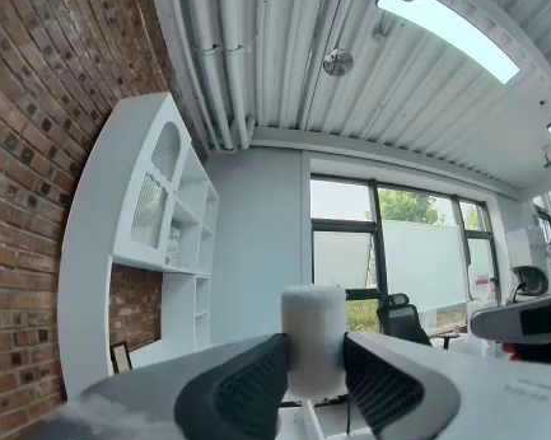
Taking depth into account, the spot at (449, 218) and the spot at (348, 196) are 1.80 metres apart.
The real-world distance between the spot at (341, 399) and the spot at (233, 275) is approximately 1.58 metres.
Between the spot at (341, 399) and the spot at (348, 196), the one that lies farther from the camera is the spot at (348, 196).
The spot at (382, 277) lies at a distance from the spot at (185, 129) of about 2.23 metres.
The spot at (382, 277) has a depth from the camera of 1.90 metres.
